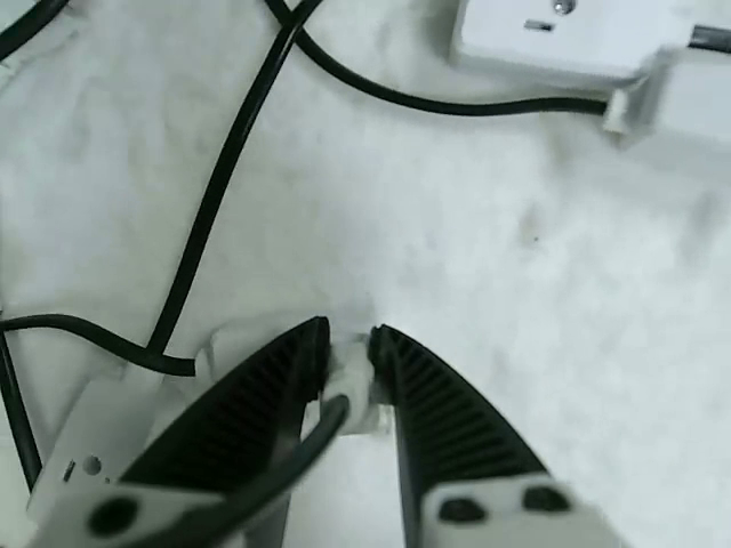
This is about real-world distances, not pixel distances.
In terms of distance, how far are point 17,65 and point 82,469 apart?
0.409 ft

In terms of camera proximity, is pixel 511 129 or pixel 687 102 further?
pixel 511 129

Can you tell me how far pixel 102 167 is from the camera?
0.16 metres

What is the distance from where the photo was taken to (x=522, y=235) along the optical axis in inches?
5.72

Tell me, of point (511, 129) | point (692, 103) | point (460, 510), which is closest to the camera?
point (460, 510)

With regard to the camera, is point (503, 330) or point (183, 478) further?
point (503, 330)

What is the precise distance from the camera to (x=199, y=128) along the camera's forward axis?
0.15 m

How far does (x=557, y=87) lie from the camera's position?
0.13m

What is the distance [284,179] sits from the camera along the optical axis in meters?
0.15

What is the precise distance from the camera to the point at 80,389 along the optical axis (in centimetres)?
16.9

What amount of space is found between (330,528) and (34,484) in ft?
0.29

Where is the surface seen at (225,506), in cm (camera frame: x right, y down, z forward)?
(-2.2, 3.4, 7.5)

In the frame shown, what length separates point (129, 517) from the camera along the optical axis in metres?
0.07

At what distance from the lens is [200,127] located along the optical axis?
0.15 meters

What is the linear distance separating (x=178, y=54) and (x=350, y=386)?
0.11 m

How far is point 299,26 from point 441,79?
0.140 feet

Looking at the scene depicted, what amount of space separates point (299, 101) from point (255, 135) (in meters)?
0.02

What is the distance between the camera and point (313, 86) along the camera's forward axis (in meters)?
0.15

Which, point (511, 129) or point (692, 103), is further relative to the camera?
point (511, 129)

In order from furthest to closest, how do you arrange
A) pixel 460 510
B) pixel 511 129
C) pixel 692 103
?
pixel 511 129
pixel 692 103
pixel 460 510

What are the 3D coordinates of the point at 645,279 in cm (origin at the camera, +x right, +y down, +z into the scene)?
(7.4, 0.1, 14.2)

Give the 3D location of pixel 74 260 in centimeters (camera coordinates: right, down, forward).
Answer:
(-9.6, -0.4, 16.5)

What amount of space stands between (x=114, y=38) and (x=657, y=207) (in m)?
0.16
